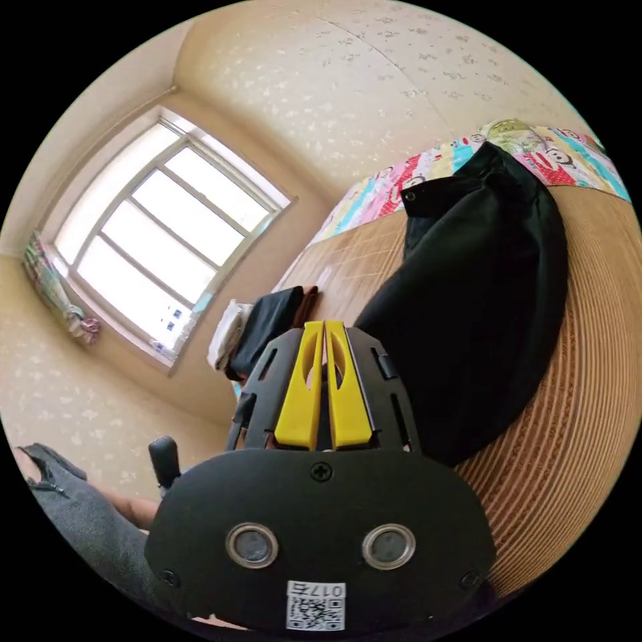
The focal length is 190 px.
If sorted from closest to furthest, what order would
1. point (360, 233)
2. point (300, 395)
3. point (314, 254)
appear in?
1. point (300, 395)
2. point (360, 233)
3. point (314, 254)

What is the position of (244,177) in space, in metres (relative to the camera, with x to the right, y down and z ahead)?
(-0.780, -1.552, 1.458)

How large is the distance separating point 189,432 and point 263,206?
226.9 cm

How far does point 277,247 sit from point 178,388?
1.52 m

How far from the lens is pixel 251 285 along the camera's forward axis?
1500 millimetres

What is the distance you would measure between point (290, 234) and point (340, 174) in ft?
2.38

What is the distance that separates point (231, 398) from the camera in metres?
1.49

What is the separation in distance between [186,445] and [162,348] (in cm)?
83.3

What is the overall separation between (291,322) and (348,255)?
0.32m

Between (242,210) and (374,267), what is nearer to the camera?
(374,267)

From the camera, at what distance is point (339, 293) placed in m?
0.55

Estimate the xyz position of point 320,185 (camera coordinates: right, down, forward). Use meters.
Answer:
(0.007, -1.422, 1.545)

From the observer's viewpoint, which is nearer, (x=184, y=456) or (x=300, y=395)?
(x=300, y=395)

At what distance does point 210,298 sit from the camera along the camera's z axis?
1.36 metres

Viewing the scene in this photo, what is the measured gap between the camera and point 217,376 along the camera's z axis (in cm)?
143.1

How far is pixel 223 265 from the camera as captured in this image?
155.0 cm

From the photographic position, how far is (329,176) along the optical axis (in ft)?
4.58

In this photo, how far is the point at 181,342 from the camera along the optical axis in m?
1.29

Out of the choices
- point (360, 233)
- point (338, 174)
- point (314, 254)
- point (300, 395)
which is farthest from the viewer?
point (338, 174)

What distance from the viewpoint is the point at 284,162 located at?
4.680 feet

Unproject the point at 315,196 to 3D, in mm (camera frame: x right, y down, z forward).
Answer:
(-48, -1346, 1639)

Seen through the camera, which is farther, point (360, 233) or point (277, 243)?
point (277, 243)

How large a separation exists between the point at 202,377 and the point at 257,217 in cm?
164.0
